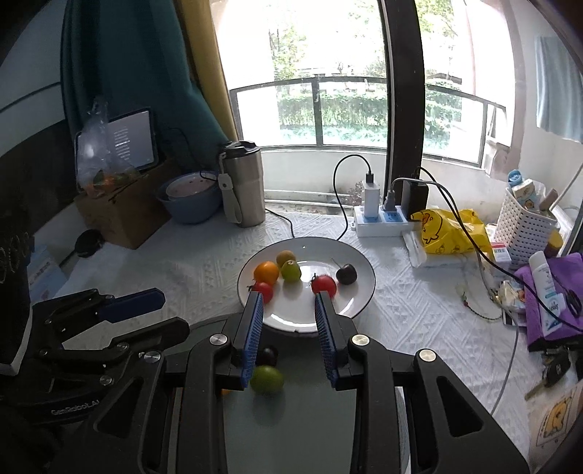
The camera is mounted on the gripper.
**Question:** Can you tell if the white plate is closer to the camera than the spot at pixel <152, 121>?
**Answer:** Yes

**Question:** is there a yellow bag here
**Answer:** Yes

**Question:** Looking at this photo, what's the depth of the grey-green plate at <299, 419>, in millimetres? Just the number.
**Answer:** 163

